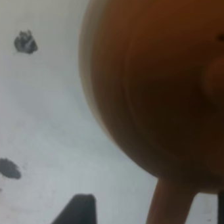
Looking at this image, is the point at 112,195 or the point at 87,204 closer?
the point at 87,204

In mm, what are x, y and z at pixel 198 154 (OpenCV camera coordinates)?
(25, 12, 114)

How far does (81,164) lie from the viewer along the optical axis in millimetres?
193

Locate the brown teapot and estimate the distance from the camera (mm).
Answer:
(209, 75), 104 mm

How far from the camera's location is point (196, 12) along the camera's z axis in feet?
0.349

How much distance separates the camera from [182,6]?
10.8 centimetres

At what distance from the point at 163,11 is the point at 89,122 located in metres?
0.088

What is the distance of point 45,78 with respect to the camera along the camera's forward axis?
186 mm

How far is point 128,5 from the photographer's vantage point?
0.116 metres

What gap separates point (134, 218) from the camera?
0.195 meters

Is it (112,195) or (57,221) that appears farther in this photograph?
(112,195)

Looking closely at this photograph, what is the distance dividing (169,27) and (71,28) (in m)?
0.080

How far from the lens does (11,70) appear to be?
0.188 meters

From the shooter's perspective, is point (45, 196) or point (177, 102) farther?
point (45, 196)

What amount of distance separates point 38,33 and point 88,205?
0.099 meters

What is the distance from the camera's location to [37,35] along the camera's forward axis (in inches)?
7.17

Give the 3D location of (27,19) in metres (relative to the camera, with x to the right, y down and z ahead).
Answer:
(-0.037, -0.041, 0.181)

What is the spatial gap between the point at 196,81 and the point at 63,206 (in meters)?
0.117
